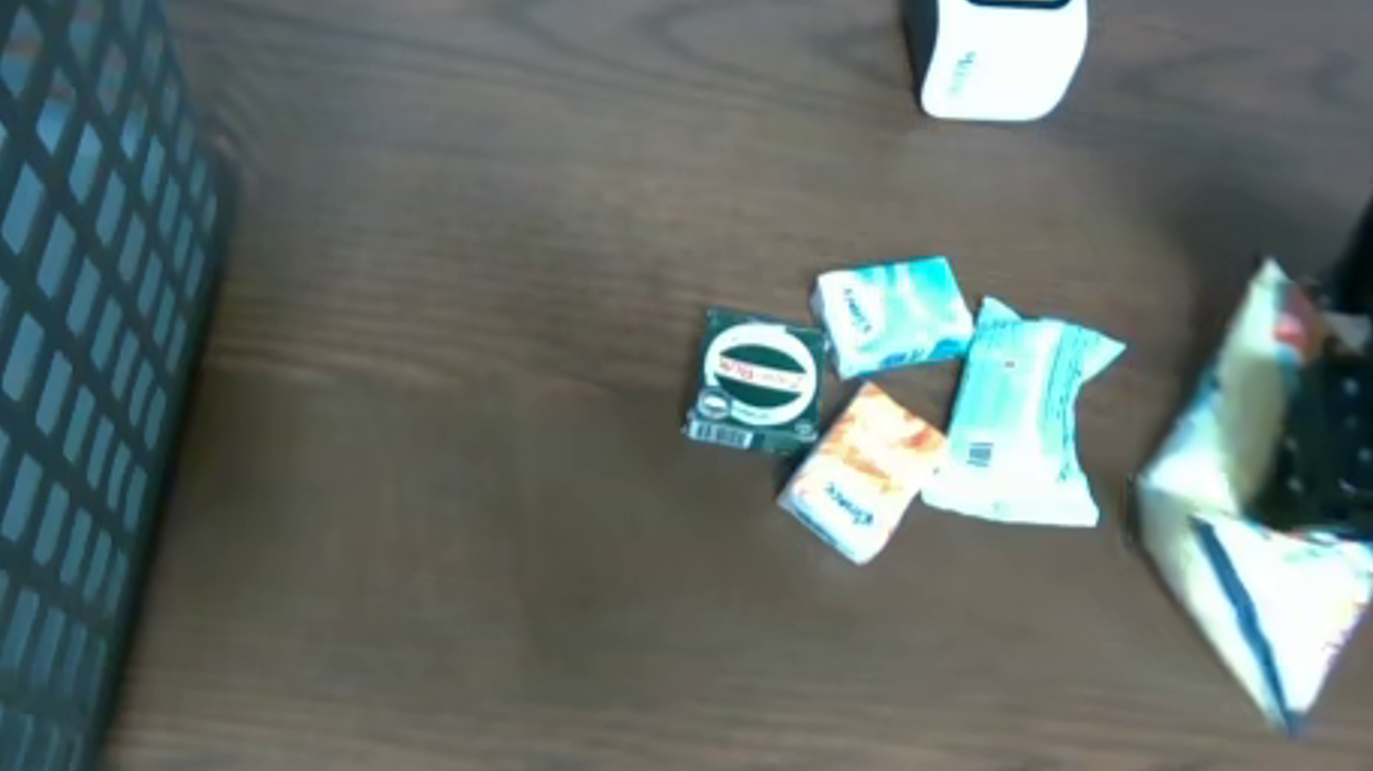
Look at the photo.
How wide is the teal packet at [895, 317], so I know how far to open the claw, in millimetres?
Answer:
Approx. 76 mm
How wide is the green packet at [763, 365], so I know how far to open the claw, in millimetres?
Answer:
Approx. 57 mm
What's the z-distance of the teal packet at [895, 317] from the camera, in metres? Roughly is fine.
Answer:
Approx. 0.49 m
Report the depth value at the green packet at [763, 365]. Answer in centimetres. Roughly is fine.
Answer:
Approx. 48 cm
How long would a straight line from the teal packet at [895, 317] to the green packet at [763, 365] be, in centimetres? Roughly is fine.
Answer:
Approx. 7 cm
